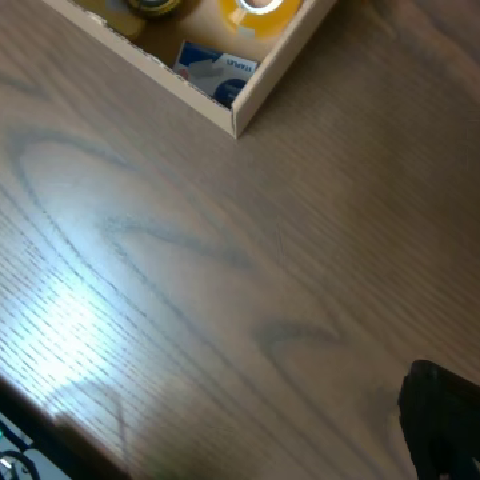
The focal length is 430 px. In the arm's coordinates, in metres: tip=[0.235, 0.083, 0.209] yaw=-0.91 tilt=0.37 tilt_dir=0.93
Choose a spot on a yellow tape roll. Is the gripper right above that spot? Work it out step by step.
Yellow tape roll: at (268, 22)
Going straight down, the gripper lands at: (219, 263)
Gap right in the picture ≈ 0.030 m
Gap up in the picture ≈ 0.161 m
Picture right, in the arm's axes = (cos(yaw), sin(yaw)) = (cos(-0.91), sin(-0.91)) = (0.614, -0.790)
Picture up, in the arm's axes = (-sin(yaw), cos(yaw)) = (0.790, 0.614)
Move = gap right * picture right + gap up * picture up = 0.030 * (0.614, -0.790) + 0.161 * (0.790, 0.614) = (0.146, 0.075) m
New position = tip + move = (0.235, 0.083) + (0.146, 0.075) = (0.381, 0.158) m
Length of the move = sqrt(0.146^2 + 0.075^2) = 0.164 m
Lined up (within 0.02 m)? 0.164 >= 0.02, so no
